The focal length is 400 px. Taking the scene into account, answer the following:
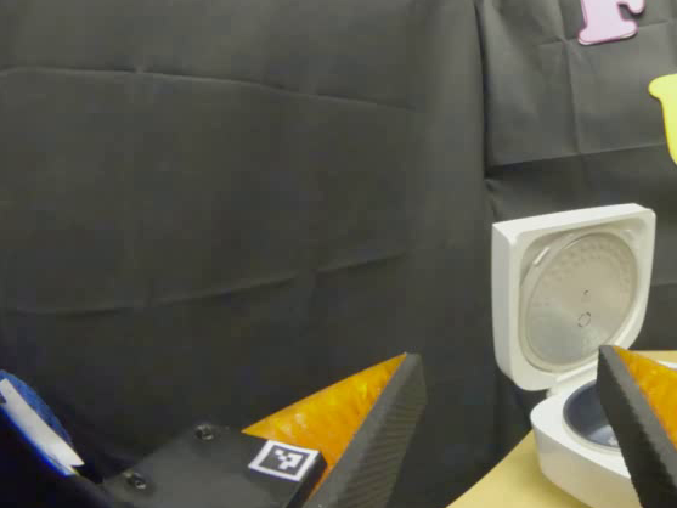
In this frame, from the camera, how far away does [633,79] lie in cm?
72.6

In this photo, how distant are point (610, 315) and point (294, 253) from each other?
594mm

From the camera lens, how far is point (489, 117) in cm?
112.0

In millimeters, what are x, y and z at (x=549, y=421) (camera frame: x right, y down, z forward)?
(238, 260, 411)

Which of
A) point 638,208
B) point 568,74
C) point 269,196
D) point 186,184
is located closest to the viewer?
point 638,208

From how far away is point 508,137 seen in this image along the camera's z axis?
1071 millimetres

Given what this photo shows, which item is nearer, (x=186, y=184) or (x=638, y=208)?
(x=638, y=208)

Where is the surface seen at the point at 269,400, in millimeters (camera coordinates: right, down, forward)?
(-172, 341, 764)

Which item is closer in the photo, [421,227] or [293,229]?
[293,229]

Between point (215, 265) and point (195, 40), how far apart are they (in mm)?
463

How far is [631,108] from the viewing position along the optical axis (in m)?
0.747

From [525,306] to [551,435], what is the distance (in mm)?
198

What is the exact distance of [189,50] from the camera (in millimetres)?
611

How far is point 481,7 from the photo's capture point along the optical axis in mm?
1106

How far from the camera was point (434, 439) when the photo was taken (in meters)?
1.001

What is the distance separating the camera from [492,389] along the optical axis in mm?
1141

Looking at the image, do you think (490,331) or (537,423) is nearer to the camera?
(537,423)

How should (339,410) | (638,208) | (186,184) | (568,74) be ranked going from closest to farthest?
(339,410) < (638,208) < (186,184) < (568,74)

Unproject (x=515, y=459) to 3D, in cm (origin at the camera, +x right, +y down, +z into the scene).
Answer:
(22.7, 38.6, 49.7)

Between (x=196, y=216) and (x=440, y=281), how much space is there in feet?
2.178

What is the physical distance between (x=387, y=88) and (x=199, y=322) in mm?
767

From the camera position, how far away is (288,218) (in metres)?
0.793

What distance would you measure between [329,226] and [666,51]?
3.452 ft
